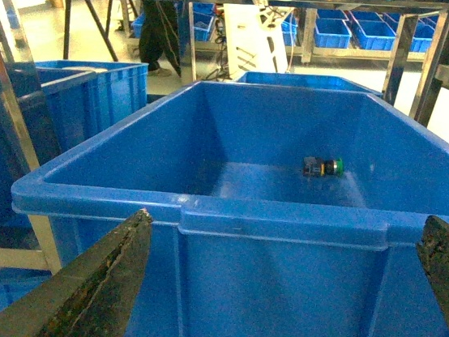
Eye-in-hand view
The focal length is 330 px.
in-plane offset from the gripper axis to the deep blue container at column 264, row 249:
left by 0 cm / down by 9 cm
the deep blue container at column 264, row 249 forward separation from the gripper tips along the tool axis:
7 cm
